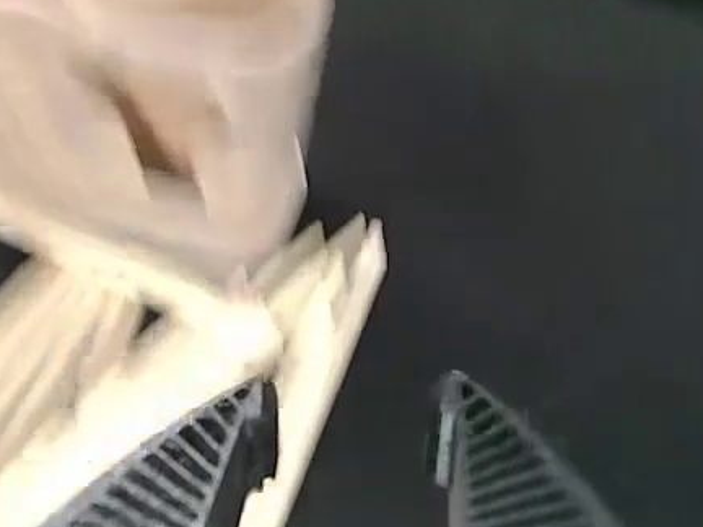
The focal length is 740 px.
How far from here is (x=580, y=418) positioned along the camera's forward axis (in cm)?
29.5

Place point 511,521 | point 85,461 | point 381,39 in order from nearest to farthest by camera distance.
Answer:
point 511,521
point 85,461
point 381,39

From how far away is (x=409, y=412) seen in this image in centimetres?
28.9

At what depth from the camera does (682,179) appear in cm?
32.9

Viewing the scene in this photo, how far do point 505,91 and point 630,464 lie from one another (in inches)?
6.48

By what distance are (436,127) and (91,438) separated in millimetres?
189

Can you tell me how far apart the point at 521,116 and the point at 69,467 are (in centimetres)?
23.5

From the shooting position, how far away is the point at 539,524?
92mm

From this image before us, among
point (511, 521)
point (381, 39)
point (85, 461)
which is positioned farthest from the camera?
point (381, 39)

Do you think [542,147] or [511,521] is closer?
[511,521]

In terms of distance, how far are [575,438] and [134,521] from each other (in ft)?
0.767

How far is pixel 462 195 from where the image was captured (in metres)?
0.316

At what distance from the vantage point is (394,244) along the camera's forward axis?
307mm

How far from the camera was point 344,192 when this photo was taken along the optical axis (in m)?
0.311

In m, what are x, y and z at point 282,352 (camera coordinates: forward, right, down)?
(0.288, -0.027, 0.035)

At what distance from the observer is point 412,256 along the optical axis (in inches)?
12.05

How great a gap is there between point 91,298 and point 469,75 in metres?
0.188

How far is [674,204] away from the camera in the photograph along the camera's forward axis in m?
0.326

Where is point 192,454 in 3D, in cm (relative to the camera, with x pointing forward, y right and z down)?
(10.7, -2.3, 2.8)

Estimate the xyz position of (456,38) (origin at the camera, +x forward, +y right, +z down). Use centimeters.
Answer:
(33.7, 4.7, -10.2)

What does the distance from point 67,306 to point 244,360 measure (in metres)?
0.072

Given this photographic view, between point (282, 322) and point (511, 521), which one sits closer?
point (511, 521)

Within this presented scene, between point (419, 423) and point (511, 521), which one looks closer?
point (511, 521)
